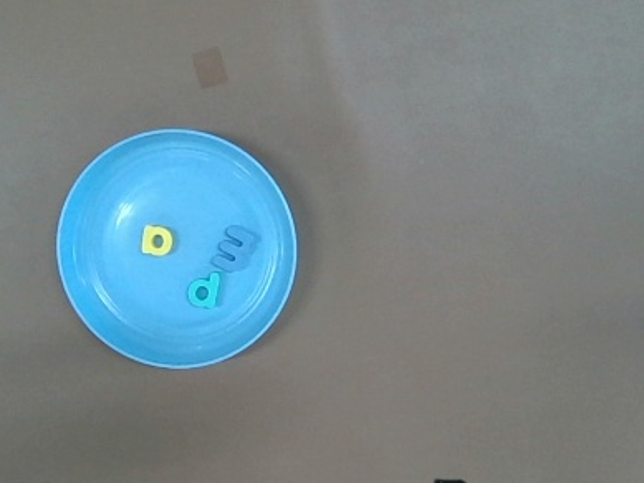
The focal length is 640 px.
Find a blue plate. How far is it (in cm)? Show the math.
Location: (176, 232)
Edges: (91, 163), (262, 334)
Apparent span = √((262 - 91)² + (334 - 163)²) = 242 px
Actual span ≈ 19.8 cm
Depth = focal length · actual span / apparent span = 640 · 19.8 / 242 = 52.4 cm
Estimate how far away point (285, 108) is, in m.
0.538
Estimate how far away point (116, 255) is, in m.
0.546
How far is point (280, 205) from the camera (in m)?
0.527
